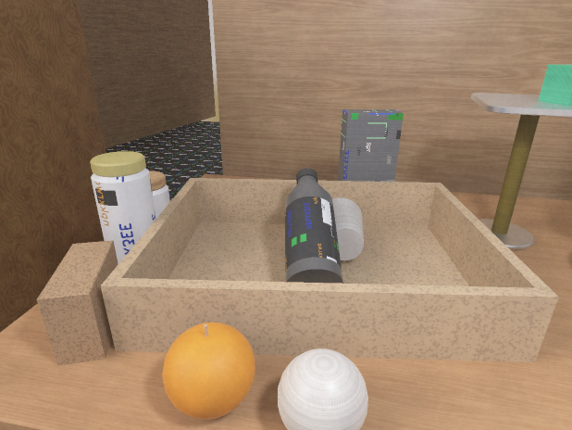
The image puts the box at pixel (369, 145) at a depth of 58.3 centimetres.
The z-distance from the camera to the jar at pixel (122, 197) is 42.0 centimetres.
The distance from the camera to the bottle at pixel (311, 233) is 42.1 centimetres.
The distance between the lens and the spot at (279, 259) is 51.8 centimetres.
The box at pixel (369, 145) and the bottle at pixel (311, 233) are 23.0 centimetres apart.
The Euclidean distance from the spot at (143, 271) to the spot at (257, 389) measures 17.0 centimetres.
